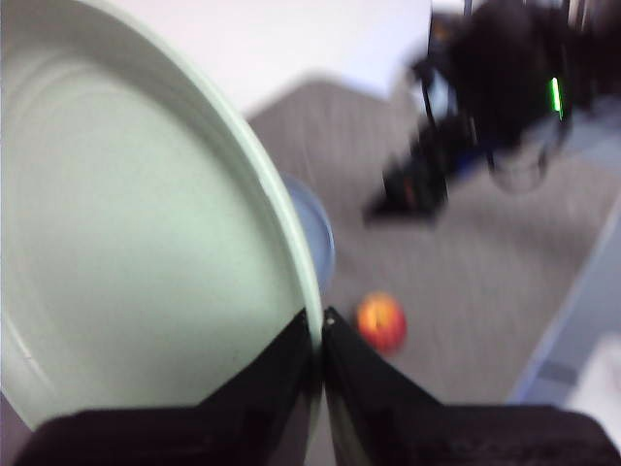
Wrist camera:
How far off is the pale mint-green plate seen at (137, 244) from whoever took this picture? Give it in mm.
Close to 161 millimeters.
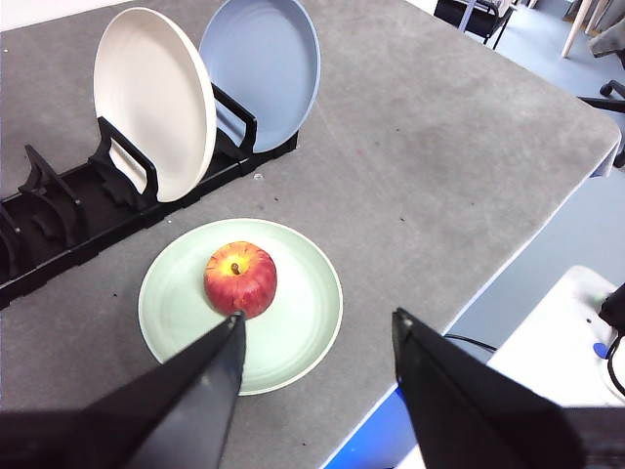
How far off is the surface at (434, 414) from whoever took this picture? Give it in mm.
Close to 98 millimeters.
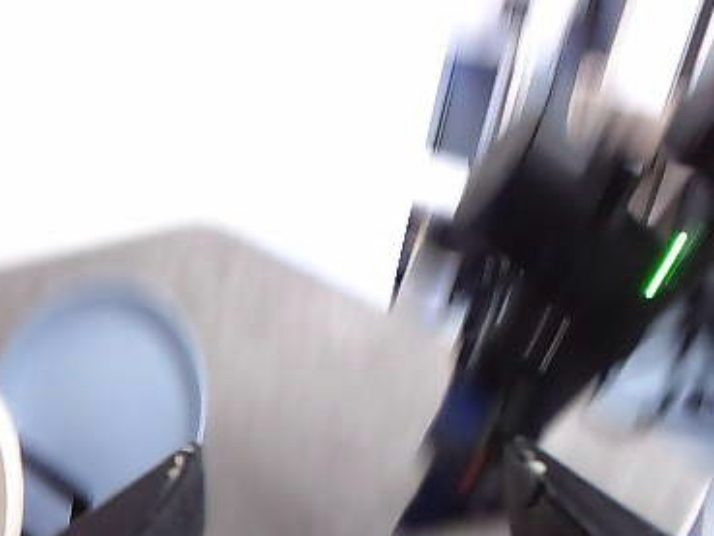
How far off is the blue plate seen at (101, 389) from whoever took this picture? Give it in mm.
Close to 680 millimeters.
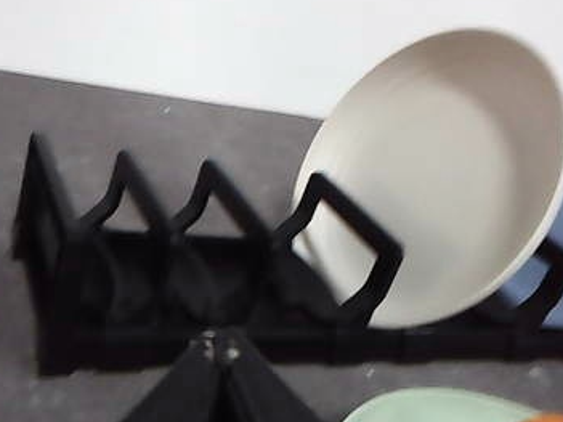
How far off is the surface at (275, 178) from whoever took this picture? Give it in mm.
Close to 676 millimeters.
